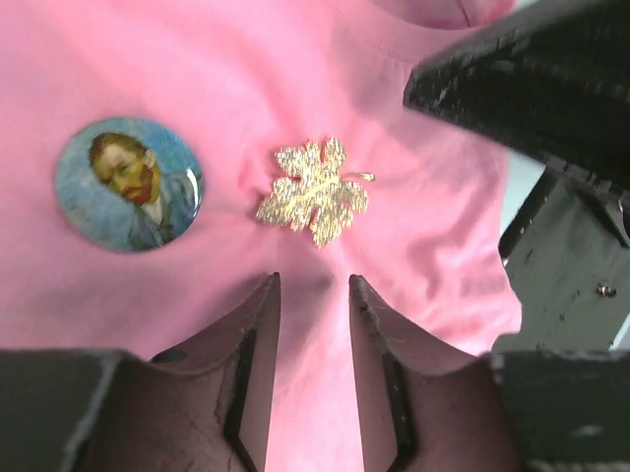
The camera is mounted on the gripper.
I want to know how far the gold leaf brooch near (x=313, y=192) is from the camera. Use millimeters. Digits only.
152
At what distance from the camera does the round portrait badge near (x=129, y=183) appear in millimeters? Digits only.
124
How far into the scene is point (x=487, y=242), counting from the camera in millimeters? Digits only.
192
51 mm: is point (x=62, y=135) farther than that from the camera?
Yes
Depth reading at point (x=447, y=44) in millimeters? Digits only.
169
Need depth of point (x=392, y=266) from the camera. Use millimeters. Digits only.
171
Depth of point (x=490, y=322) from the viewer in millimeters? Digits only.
188
